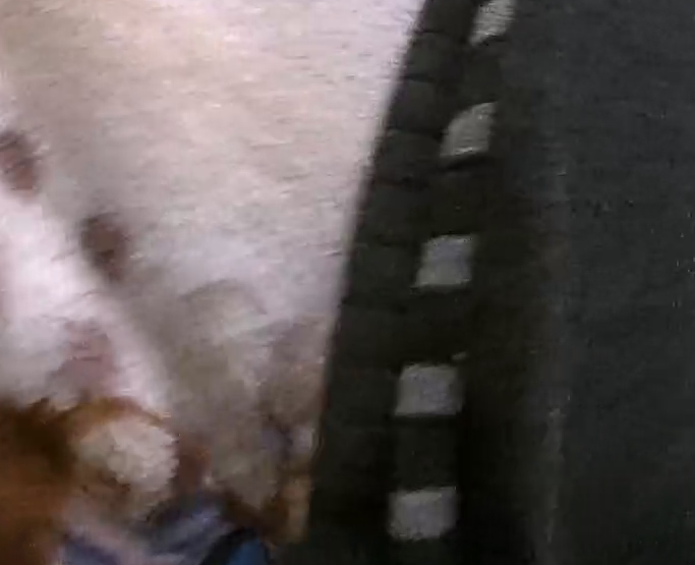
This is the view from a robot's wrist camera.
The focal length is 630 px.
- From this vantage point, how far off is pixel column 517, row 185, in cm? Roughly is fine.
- I'd estimate 10 centimeters.
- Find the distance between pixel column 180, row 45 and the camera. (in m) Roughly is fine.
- Somewhere near 0.09 meters.
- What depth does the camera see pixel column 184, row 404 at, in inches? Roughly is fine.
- 3 inches from the camera.
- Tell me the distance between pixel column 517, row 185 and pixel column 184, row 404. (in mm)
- approx 61 millimeters
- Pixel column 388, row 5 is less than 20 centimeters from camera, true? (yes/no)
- Yes
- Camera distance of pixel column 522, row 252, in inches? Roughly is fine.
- I'd estimate 4 inches.
